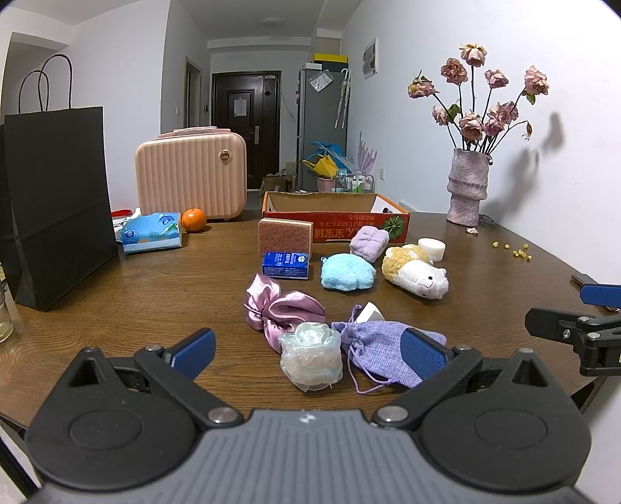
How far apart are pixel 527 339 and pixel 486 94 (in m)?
1.010

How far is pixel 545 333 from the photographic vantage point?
0.131 metres

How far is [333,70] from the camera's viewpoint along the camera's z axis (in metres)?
2.802

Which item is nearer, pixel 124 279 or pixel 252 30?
pixel 124 279

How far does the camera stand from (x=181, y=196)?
70.1 centimetres

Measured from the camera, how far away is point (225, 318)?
1.206 feet

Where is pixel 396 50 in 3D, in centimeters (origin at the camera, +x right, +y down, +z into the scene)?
(61.4, -146.4, 158.5)

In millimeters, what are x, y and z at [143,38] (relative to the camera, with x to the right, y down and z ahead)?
(-1688, -2245, 1934)

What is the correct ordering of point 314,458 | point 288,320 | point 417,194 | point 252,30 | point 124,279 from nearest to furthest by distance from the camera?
point 314,458 → point 288,320 → point 124,279 → point 417,194 → point 252,30

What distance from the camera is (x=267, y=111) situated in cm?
441.3

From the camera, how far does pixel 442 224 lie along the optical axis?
818 mm

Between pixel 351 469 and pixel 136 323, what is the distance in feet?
1.271

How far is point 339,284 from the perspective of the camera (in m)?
0.431

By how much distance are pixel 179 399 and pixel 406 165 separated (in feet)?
6.148

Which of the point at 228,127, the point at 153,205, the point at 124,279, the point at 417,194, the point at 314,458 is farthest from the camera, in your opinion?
the point at 228,127

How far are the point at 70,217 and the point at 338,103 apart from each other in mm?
3152

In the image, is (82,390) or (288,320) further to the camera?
(288,320)

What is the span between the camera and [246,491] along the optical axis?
1.44 inches

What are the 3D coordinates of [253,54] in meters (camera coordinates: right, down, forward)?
(-0.930, -3.417, 3.909)

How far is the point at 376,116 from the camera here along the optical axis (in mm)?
2144

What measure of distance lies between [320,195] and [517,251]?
0.586 m

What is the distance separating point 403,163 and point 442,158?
0.466 metres

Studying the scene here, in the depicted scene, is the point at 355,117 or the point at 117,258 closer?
the point at 117,258
